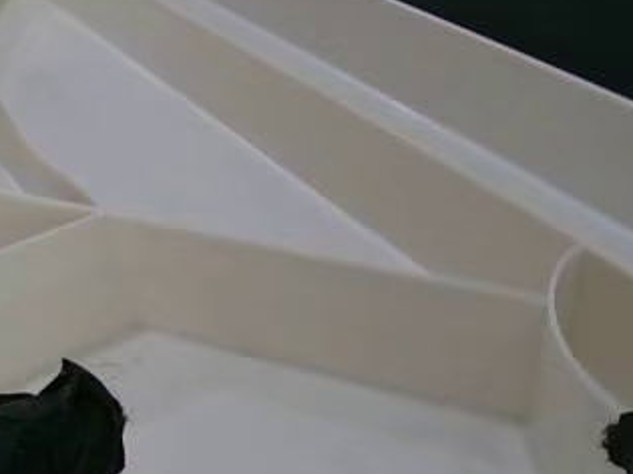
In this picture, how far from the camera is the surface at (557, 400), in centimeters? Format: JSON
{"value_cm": 15}
